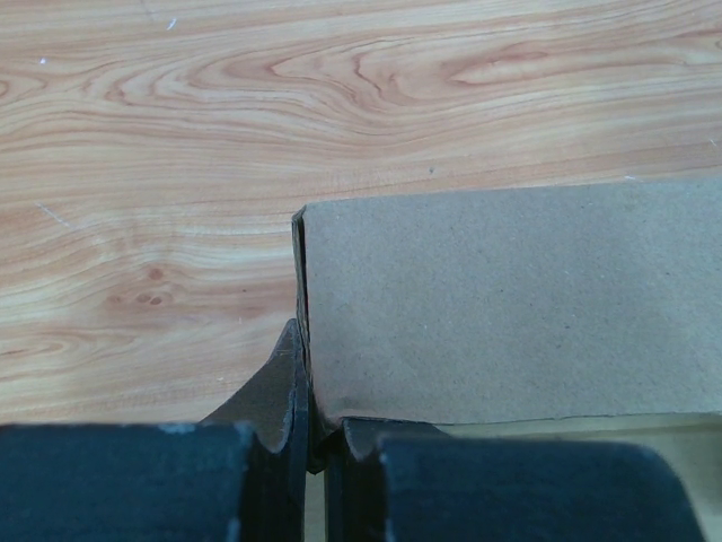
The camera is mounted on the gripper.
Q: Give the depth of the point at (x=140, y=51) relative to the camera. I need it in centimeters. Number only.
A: 22.6
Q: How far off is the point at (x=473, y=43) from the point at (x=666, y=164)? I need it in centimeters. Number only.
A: 10.0
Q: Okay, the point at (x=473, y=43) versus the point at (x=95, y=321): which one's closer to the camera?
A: point at (x=95, y=321)
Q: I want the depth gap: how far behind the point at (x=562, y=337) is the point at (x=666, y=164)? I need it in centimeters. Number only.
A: 12.6
